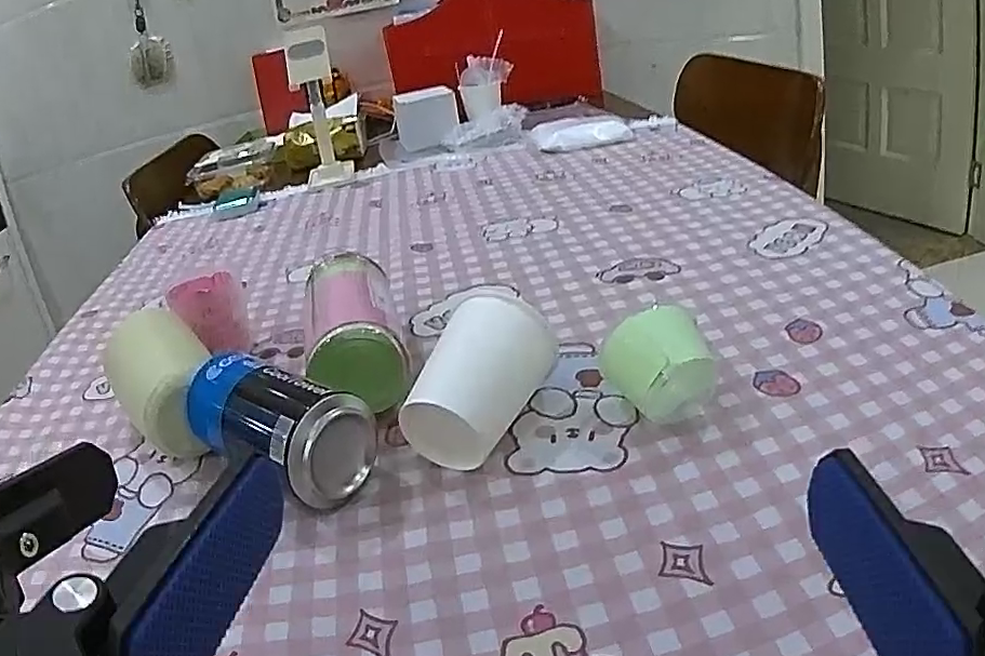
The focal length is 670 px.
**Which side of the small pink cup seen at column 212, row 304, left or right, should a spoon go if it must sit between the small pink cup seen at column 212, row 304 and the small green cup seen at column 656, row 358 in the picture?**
right

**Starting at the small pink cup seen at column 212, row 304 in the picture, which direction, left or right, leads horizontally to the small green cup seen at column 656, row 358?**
right

